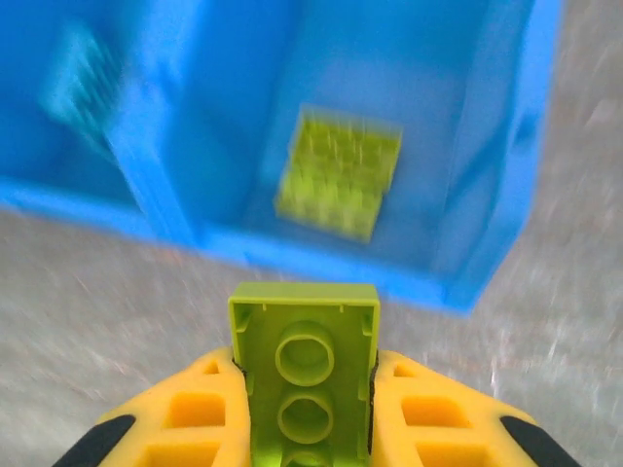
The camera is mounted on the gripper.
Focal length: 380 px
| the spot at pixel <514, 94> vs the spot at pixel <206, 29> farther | The spot at pixel <206, 29>. |
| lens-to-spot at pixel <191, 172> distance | 18 cm. |
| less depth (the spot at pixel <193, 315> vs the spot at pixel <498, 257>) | The spot at pixel <498, 257>. |
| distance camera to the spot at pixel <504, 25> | 19 cm. |
